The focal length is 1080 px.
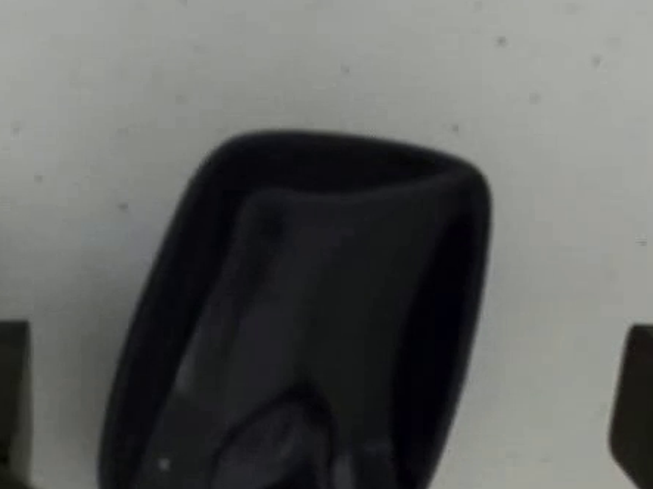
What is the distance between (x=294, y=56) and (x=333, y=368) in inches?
1.98

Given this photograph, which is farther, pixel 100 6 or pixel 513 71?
pixel 513 71

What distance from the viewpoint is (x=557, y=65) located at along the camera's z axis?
18.8 centimetres

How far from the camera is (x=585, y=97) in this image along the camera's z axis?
191 millimetres

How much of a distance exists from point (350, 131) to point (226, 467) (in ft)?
0.191

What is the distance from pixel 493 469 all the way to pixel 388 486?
3.8 cm

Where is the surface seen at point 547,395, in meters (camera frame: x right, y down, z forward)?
(0.039, 0.027, 0.206)

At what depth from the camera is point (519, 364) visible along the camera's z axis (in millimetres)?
203

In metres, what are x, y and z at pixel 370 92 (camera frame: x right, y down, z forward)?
(0.007, -0.025, 0.180)

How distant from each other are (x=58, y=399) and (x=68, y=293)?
1.9 centimetres

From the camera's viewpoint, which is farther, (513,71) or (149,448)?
(513,71)

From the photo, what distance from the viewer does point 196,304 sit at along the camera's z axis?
16.3 cm

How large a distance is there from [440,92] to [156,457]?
0.247ft

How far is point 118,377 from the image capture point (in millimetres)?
169

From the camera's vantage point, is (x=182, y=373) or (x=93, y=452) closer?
(x=182, y=373)

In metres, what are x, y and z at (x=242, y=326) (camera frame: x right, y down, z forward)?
(-0.013, 0.012, 0.163)

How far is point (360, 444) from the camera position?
0.563 ft

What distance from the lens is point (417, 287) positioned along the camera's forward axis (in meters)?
0.169

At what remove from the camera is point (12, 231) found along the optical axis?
170mm

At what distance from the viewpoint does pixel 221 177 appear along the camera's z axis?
0.537ft
